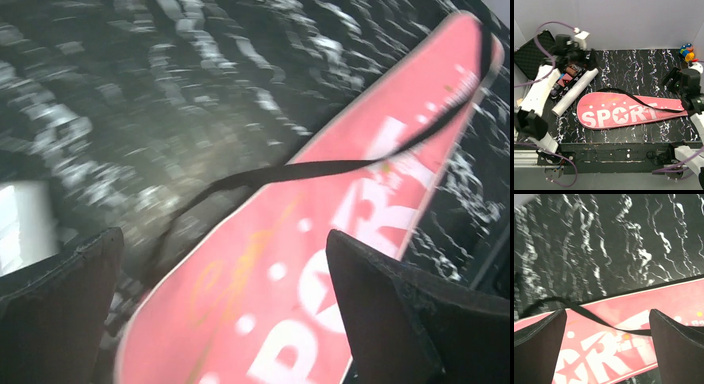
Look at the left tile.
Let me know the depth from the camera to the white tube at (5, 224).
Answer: 29.2 cm
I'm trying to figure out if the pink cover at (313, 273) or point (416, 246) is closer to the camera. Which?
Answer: the pink cover at (313, 273)
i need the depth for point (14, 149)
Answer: 35.6 cm
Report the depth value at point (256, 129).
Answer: 43.7 cm
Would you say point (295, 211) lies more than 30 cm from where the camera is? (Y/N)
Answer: Y
